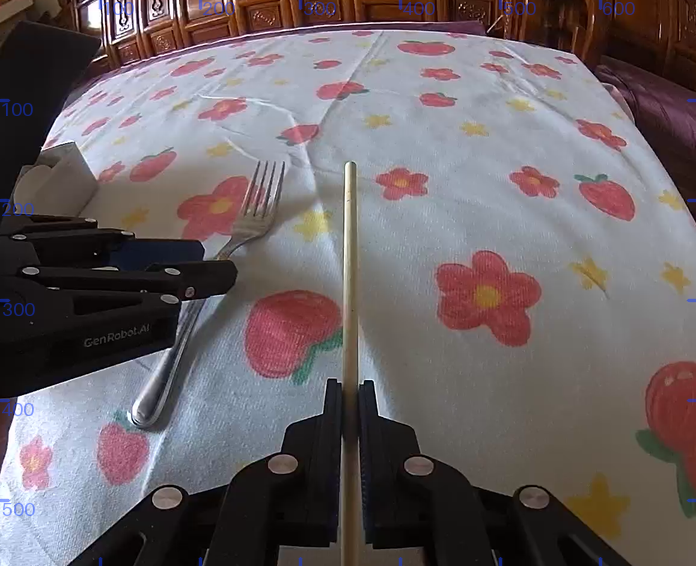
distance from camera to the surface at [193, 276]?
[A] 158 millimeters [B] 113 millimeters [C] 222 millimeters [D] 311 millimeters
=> [A]
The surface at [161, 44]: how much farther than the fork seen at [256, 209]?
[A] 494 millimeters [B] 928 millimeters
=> [B]
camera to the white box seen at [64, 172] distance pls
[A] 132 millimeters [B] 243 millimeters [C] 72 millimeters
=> [B]
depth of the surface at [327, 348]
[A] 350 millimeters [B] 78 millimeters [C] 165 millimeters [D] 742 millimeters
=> [C]
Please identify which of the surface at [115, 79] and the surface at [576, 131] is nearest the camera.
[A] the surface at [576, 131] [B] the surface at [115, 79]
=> [A]
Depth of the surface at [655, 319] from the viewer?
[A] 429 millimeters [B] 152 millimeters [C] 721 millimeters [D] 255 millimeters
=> [B]
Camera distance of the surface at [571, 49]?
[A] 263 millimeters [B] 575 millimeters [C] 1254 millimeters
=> [B]
